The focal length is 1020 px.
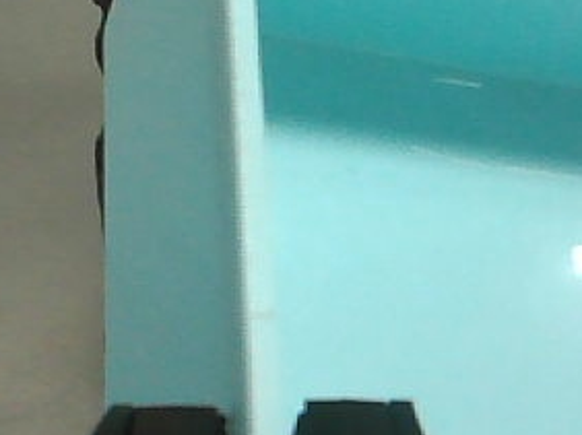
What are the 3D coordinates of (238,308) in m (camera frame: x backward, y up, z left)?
(-0.113, -0.010, 0.006)

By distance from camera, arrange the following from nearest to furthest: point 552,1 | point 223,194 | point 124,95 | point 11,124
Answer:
1. point 223,194
2. point 124,95
3. point 552,1
4. point 11,124

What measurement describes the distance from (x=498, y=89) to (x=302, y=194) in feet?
0.239

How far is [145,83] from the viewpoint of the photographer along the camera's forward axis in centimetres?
17.4

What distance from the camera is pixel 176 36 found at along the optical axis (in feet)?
0.504

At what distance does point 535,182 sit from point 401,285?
5.4 cm

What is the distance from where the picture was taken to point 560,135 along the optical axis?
0.270m

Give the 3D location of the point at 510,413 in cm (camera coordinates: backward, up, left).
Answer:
(-22.2, -4.2, -4.7)

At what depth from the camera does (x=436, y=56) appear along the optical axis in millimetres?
261

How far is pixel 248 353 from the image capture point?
110mm

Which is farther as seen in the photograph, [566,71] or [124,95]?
[566,71]

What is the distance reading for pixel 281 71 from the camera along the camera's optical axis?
24.2 centimetres

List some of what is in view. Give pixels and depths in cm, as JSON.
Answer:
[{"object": "blue bin", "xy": [574, 242], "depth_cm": 25.4}]

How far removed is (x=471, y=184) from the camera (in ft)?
0.816

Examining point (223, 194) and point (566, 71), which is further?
point (566, 71)

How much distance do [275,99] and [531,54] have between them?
2.79 inches

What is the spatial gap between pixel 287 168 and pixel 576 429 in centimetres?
8.5

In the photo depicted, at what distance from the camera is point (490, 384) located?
223mm
